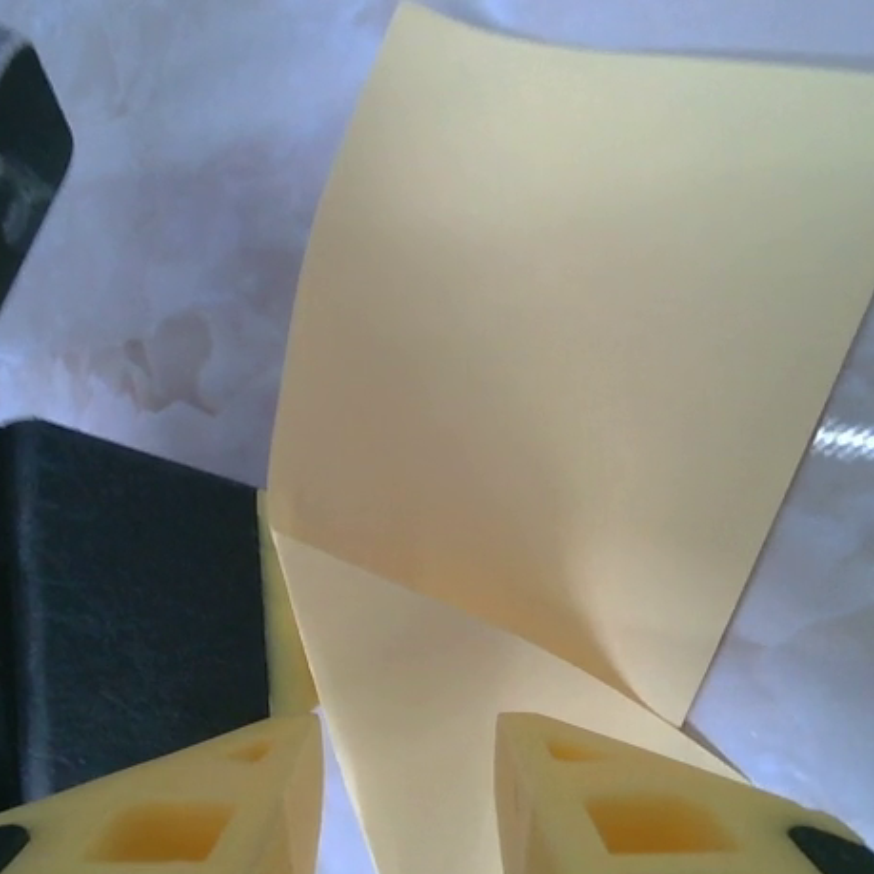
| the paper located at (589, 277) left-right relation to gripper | Right. |
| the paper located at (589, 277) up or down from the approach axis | Up. |
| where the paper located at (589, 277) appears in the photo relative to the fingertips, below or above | Above. |
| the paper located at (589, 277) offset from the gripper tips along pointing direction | 6.0 cm. |
